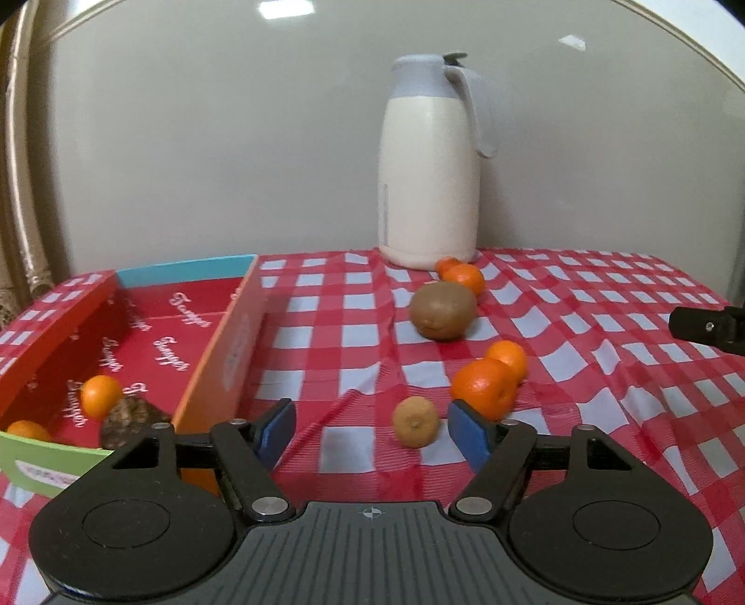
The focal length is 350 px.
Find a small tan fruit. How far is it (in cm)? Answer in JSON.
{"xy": [416, 421], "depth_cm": 17.7}
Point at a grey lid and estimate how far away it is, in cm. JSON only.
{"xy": [420, 77], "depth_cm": 32.0}
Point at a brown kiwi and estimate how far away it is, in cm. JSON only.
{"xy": [443, 311], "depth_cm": 26.5}
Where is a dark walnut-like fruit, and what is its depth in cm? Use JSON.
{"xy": [133, 417], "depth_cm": 15.8}
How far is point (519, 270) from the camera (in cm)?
42.4
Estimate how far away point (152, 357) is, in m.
0.259
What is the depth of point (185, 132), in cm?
43.8
